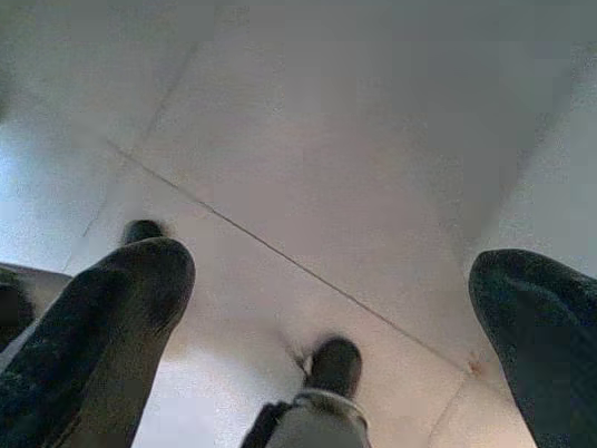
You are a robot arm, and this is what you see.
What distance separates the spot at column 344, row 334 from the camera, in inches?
around 24.7 in
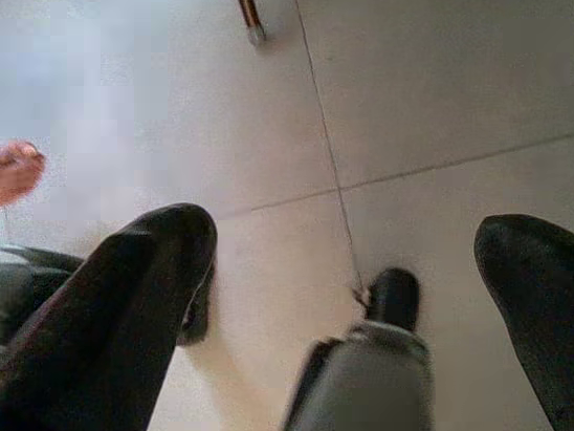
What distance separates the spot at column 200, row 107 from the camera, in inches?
around 25.5 in
